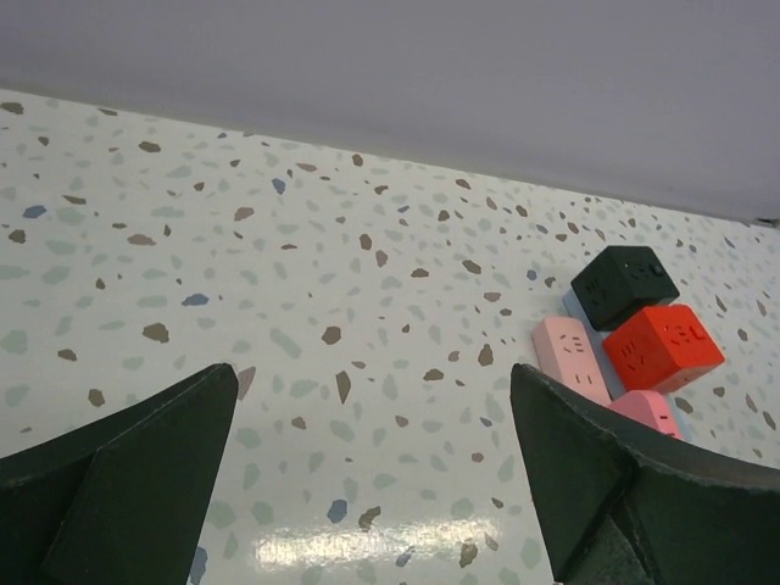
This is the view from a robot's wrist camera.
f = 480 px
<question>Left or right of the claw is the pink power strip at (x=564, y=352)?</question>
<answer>That's right.</answer>
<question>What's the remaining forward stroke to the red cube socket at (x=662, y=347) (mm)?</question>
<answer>Around 143 millimeters to go.</answer>
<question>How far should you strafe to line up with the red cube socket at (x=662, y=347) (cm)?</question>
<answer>Roughly 22 centimeters to the right for the red cube socket at (x=662, y=347).</answer>
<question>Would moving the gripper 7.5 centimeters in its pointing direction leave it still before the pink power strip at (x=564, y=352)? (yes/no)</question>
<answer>Yes</answer>
